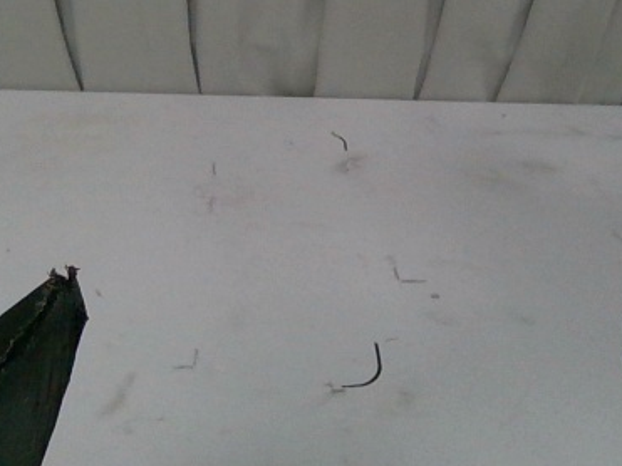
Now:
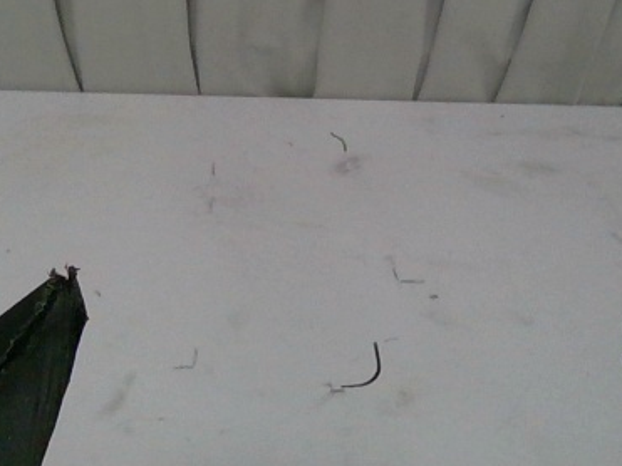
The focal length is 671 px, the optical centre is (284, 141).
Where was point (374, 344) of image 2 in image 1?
[375, 344]
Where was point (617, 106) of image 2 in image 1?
[619, 105]
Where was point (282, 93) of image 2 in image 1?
[283, 92]
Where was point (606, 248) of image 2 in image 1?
[607, 248]
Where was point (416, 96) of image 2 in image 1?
[417, 95]
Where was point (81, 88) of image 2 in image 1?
[81, 87]
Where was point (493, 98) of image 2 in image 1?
[494, 97]
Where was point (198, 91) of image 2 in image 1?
[199, 90]
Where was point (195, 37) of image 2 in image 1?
[195, 36]
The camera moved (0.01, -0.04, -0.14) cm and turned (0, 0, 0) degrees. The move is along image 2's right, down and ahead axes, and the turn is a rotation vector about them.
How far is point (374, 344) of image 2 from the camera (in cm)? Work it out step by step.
Same point in image 1: (375, 344)
Lens distortion: small
Without the rotation = (375, 344) rotated by (0, 0, 0) degrees = (375, 344)
Disparity in x = 375 - 374 = 1 px, too small to triangulate
Depth ≈ 42.3 cm
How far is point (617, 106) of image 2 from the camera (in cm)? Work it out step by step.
Same point in image 1: (619, 105)
Lens distortion: small
Without the rotation = (619, 105) rotated by (0, 0, 0) degrees = (619, 105)
Disparity in x = 619 - 617 = 2 px, too small to triangulate
Depth ≈ 71.4 cm
